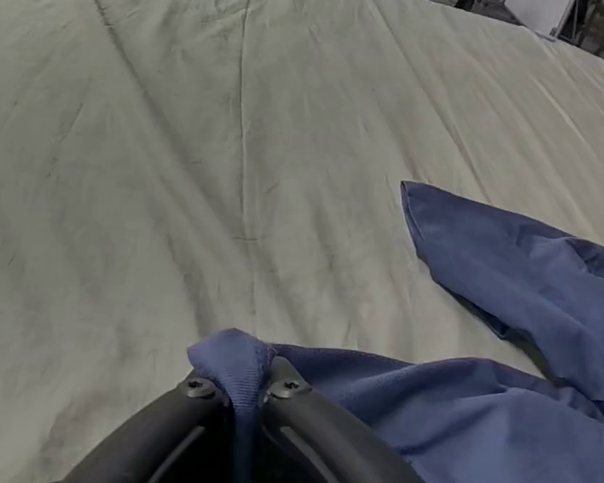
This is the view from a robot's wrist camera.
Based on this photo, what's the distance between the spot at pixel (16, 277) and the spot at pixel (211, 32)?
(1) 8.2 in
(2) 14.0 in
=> 2
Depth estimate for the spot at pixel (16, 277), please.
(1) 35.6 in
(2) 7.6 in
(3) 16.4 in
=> 2
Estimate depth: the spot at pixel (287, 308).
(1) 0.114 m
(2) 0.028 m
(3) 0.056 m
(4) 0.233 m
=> 4
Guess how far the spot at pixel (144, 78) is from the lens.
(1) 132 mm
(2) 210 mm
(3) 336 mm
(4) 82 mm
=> 3
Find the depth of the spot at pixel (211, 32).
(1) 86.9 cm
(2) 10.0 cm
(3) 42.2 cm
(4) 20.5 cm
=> 3
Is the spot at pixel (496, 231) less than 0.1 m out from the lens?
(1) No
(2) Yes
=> 1
